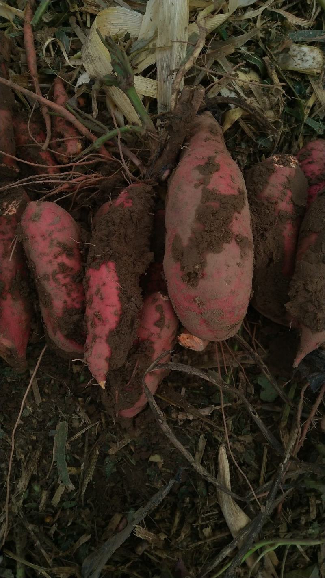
depth of the dried corn husk at (102, 56) = 46.4 centimeters
the sweet potato at (209, 237) real width = 6.9 centimeters
larger item between the sweet potato at (209, 237) and the green stem segment at (124, 79) = The sweet potato
depth of the sweet potato at (209, 237) = 37.7 centimeters
